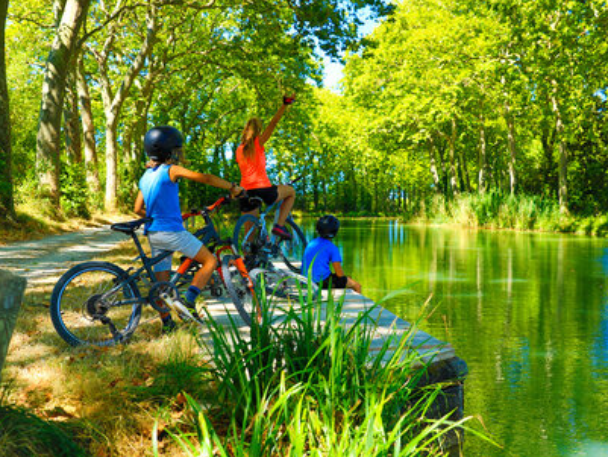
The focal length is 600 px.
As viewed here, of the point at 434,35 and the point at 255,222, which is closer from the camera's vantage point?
the point at 255,222

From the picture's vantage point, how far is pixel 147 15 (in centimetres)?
2292

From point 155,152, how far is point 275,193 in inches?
110

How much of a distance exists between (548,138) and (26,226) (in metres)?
34.3

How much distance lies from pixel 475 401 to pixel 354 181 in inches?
2674

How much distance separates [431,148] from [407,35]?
10.2m

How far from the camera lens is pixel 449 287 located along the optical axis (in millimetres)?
10370

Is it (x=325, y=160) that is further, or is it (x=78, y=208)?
(x=325, y=160)

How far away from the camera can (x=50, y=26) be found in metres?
24.1

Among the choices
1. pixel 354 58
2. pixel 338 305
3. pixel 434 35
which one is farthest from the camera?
pixel 354 58

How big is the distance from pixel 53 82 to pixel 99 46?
12.4m

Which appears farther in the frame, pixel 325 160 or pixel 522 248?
pixel 325 160

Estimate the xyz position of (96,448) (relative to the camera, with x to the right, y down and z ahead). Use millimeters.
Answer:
(-941, 999, 2759)

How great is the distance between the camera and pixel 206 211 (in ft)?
17.1

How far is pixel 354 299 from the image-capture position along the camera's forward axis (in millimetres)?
6448

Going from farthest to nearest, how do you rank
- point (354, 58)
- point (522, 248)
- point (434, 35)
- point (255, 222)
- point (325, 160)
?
point (325, 160) > point (354, 58) > point (434, 35) > point (522, 248) > point (255, 222)

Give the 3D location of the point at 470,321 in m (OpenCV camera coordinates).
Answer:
(2.18, 1.21, 7.67)

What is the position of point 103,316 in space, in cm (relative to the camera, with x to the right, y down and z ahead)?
(-151, 66, 459)

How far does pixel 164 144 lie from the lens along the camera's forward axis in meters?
4.48

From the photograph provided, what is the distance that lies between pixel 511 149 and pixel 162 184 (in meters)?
29.5

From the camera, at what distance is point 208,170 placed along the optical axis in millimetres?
32066

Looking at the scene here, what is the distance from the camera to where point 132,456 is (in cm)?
275

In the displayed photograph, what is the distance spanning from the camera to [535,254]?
16.5m
